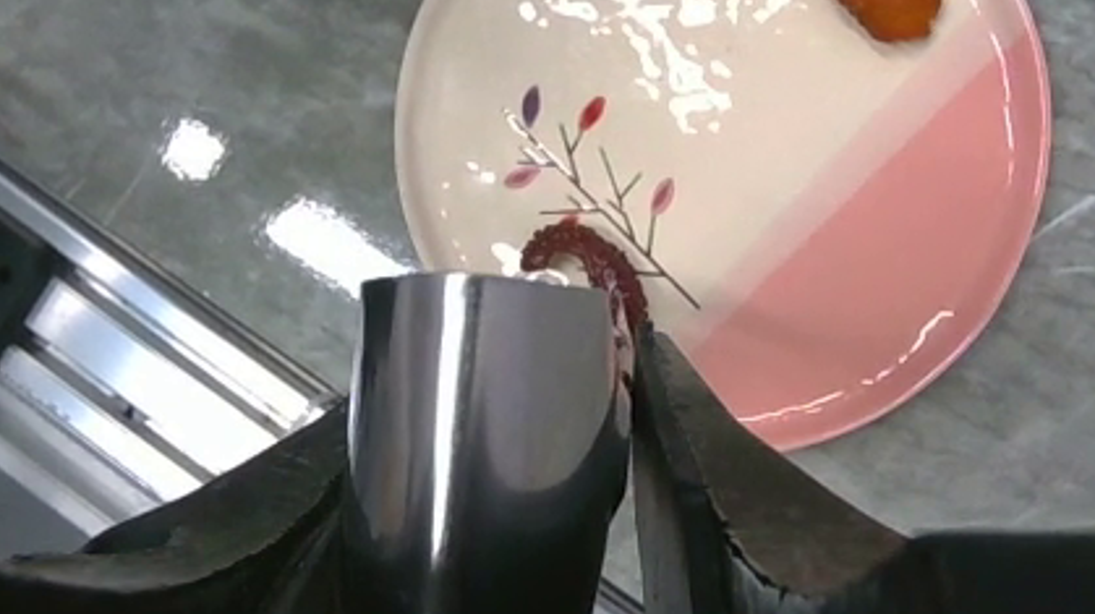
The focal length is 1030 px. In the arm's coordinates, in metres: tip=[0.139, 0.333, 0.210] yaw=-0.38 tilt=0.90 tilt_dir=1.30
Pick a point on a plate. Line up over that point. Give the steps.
Plate: pixel (631, 53)
Where the gripper would land: (648, 293)
Offset right in the picture ≈ -0.006 m
Offset up in the picture ≈ 0.079 m
Picture right, in the arm's axes = (cos(yaw), sin(yaw)) = (cos(-0.38), sin(-0.38)) = (0.929, -0.371)
Picture up, in the arm's axes = (-sin(yaw), cos(yaw)) = (0.371, 0.929)
Move = offset right × picture right + offset up × picture up = -0.006 × (0.929, -0.371) + 0.079 × (0.371, 0.929) = (0.024, 0.076) m
Target = tip + move = (0.139, 0.333) + (0.024, 0.076) = (0.163, 0.409) m
Distance to move = √(0.024² + 0.076²) = 0.080 m
Lined up before the move (within 0.02 m)? 0.080 ≥ 0.02, so no
